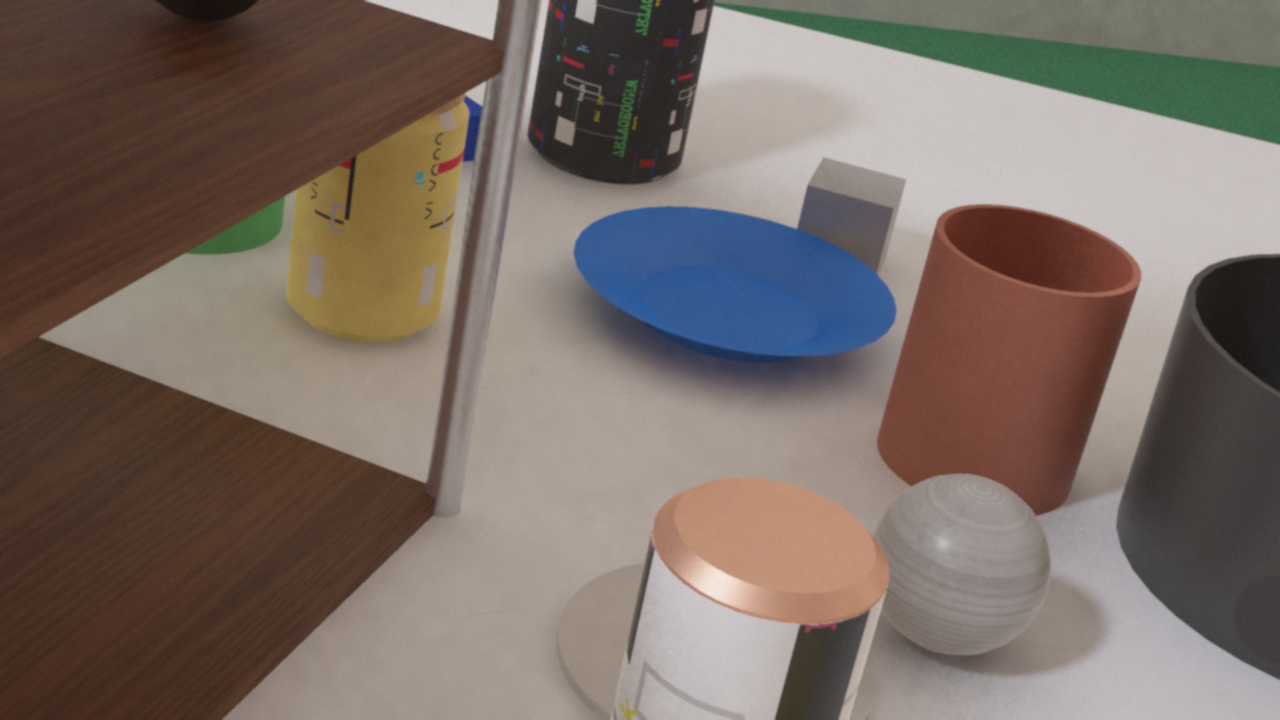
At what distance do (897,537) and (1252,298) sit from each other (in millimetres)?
222

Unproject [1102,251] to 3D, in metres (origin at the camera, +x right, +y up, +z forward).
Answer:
(0.176, 0.041, 0.721)

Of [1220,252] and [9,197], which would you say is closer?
[9,197]

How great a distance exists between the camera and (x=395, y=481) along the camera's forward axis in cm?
64.3

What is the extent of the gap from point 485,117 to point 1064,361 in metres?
0.236

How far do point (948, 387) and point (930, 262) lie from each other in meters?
0.047

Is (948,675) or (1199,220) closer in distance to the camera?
(948,675)

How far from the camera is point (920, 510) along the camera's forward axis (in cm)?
60.1

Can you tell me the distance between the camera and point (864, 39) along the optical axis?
13.809 feet

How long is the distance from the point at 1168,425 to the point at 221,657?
1.115ft

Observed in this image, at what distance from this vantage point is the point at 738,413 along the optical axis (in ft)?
2.440

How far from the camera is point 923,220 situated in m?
0.959

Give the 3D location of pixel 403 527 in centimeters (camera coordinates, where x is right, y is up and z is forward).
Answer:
(-7.7, -5.5, 61.9)

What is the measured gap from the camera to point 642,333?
0.790 metres

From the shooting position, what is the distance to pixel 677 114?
92.0cm

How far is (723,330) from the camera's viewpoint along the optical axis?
79.7 centimetres
